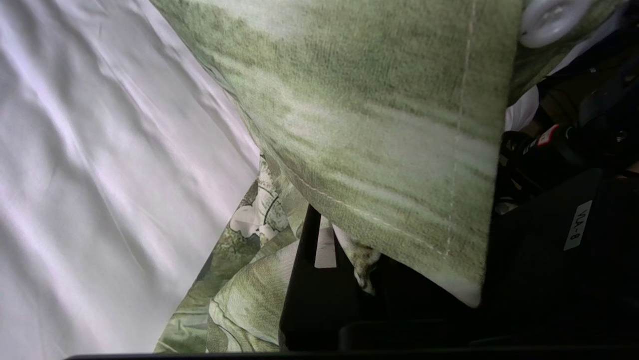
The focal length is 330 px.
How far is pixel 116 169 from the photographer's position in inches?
11.29

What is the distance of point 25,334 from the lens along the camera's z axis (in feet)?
0.741

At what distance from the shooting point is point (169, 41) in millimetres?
348

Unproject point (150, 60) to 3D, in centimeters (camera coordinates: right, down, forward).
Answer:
(-16.9, -12.6, 33.0)

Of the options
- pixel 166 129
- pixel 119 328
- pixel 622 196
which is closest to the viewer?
pixel 622 196

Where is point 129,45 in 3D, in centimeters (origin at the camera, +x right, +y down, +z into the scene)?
(-18.9, -14.0, 32.7)

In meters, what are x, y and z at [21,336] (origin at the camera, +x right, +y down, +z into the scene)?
(-0.203, 0.104, 0.225)

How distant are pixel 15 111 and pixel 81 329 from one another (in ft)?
0.602

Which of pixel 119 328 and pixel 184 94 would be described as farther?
pixel 184 94

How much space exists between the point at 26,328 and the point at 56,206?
0.087 m

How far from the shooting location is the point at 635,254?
15.6 cm

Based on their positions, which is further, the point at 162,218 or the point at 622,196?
the point at 162,218

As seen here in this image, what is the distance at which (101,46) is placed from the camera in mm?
315

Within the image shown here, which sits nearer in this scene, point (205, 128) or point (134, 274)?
point (134, 274)

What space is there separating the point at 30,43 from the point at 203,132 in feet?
0.524

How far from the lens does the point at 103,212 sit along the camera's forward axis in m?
0.271

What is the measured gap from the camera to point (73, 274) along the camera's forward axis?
0.803 feet

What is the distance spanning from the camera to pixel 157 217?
0.943 feet

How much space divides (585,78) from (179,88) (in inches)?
51.22

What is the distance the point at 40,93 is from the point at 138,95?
0.240ft

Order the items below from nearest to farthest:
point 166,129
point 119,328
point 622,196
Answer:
point 622,196 → point 119,328 → point 166,129

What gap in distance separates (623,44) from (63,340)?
4.745 ft

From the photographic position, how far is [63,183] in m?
0.264
